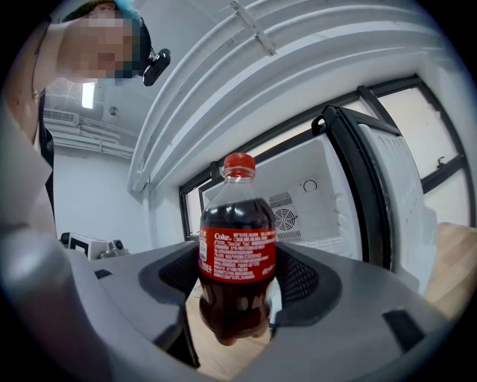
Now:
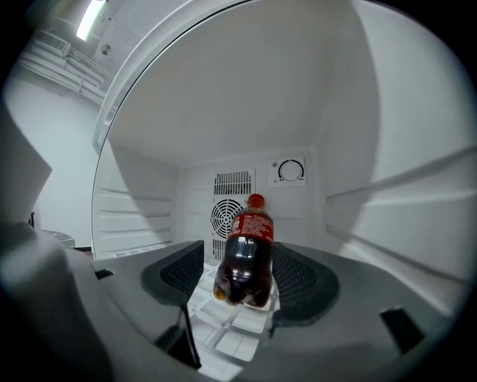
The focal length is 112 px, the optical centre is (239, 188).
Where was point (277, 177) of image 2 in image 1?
[303, 191]
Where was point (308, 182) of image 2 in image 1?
[320, 190]
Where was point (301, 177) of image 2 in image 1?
[316, 188]
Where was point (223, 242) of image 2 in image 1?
[284, 233]
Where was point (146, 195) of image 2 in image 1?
hidden
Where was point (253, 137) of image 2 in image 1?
[288, 177]
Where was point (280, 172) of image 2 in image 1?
[304, 188]
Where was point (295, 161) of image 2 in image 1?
[311, 180]
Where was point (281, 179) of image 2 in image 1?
[306, 191]
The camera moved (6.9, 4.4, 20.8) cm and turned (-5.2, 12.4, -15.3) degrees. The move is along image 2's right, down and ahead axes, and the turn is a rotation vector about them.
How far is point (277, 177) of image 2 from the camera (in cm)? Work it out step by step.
Match in image 1: (303, 191)
Lens distortion: too large to triangulate
Depth ≈ 20.0 cm
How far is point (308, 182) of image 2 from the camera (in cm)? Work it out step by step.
Match in image 1: (320, 190)
Lens distortion: too large to triangulate
Depth ≈ 17.8 cm
